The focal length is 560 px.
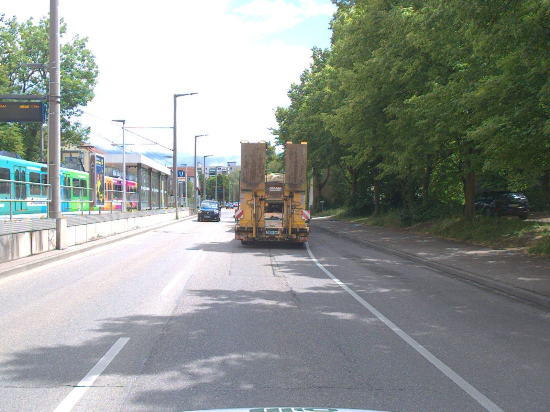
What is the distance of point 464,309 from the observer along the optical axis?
8.40m

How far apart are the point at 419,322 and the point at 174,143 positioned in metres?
38.5

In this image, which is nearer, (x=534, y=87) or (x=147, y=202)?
(x=534, y=87)

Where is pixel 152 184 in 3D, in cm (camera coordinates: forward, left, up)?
(3216, 714, 116)

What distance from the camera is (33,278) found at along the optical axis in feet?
35.0

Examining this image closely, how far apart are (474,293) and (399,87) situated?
14.4 m

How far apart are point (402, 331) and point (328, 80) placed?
2481cm

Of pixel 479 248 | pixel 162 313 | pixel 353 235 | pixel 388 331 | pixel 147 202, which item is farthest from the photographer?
pixel 147 202

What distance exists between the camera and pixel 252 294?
30.7ft

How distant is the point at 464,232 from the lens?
20.4 m

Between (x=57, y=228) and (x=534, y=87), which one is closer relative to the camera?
(x=534, y=87)

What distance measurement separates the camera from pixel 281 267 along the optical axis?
43.6 ft

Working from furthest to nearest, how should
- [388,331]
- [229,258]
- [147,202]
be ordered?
[147,202], [229,258], [388,331]

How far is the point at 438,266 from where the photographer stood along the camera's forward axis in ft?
46.4

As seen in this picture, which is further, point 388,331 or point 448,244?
point 448,244

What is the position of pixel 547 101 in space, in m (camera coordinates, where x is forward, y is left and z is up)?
(11.77, -5.73, 2.10)

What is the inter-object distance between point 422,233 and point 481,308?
52.5 feet

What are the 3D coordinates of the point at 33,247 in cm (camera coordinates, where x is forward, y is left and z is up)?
(1366, 599, -99)

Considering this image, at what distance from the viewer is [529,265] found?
12.8 metres

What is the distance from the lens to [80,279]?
10.5 metres

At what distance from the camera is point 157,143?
44.1m

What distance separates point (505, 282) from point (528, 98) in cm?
405

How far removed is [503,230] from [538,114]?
331 inches
